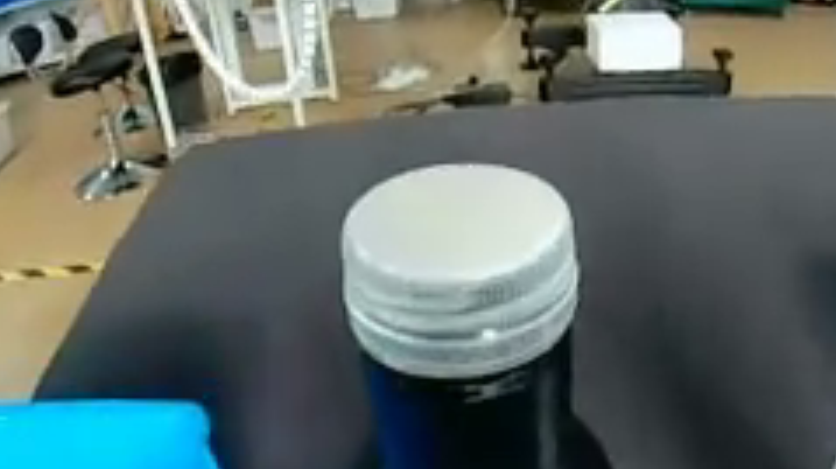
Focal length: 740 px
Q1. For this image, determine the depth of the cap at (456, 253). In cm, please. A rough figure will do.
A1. I'd estimate 11 centimeters.

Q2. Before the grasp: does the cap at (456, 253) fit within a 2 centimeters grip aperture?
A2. no

